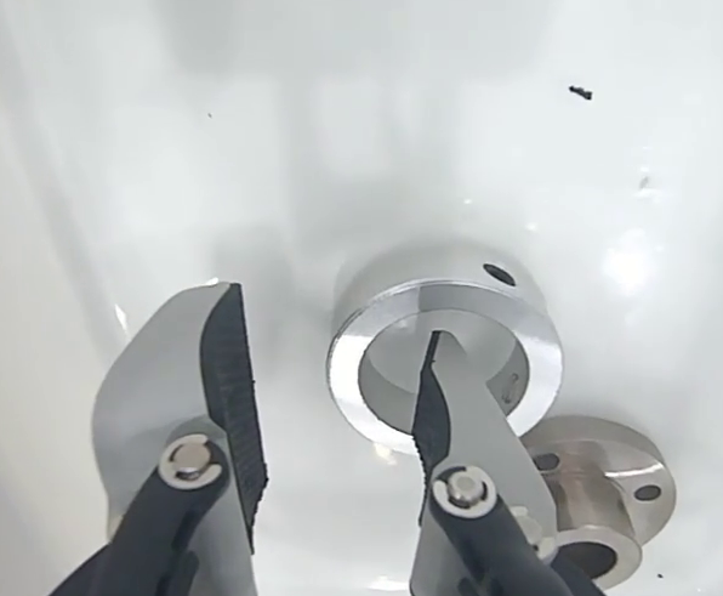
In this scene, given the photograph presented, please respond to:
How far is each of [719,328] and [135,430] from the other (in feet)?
0.42

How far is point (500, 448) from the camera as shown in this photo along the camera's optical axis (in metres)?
0.10

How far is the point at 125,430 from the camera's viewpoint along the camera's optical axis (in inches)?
3.53

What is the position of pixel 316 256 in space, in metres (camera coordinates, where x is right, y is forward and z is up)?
(-0.010, 0.129, 0.009)

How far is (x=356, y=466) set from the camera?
162mm

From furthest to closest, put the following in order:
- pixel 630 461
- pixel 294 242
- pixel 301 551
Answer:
pixel 301 551 → pixel 630 461 → pixel 294 242

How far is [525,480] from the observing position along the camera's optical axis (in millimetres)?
93

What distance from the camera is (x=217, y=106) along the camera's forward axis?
0.11 metres

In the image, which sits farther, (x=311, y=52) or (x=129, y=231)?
(x=129, y=231)

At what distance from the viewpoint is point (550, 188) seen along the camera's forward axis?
0.390ft

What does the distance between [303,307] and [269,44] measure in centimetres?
5.6

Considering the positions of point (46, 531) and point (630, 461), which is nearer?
point (630, 461)

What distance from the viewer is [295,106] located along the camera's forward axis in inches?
4.43

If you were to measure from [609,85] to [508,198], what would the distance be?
0.03m

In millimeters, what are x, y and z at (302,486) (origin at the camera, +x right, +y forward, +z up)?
(-17, 167, -56)

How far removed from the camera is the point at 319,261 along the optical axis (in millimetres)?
129

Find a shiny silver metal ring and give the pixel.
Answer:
(516, 313)
